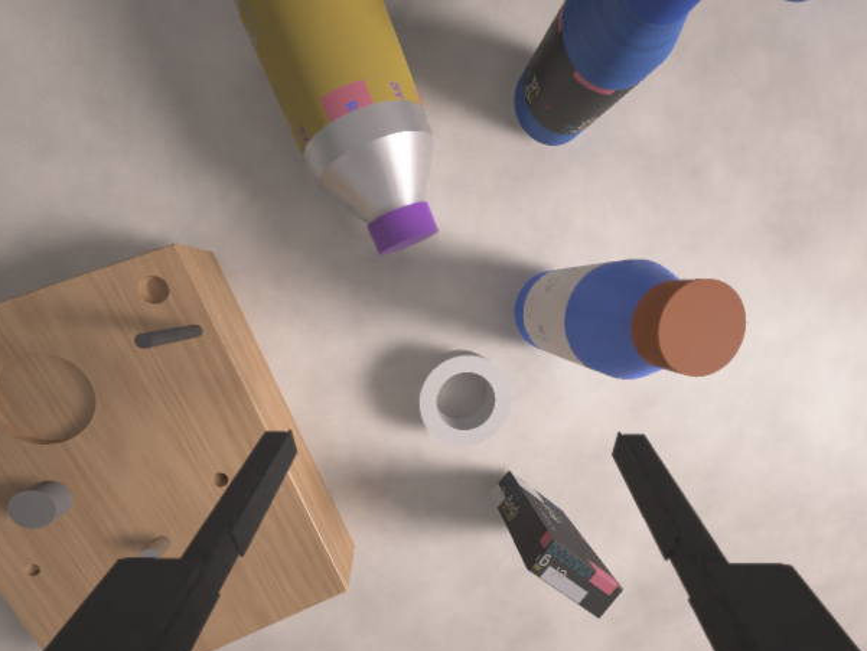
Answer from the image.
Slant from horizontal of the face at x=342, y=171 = 48°
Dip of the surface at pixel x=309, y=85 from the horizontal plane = 30°
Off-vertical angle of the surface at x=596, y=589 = 90°
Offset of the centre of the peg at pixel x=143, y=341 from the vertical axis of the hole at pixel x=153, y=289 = 2.2 centimeters
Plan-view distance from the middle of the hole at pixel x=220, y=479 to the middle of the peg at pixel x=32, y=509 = 6.7 centimeters
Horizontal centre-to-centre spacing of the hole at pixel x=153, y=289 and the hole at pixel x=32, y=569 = 13.5 centimeters
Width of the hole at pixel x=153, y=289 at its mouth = 1.2 centimeters
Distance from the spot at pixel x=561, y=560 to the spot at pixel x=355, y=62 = 21.7 centimeters
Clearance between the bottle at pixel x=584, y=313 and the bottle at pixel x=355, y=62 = 5.7 centimeters
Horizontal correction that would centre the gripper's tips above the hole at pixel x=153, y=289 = 12.6 centimeters
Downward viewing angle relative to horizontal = 82°
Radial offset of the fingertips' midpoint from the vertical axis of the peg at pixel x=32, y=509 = 17.0 centimeters
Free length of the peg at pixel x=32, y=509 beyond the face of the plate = 0.8 centimeters
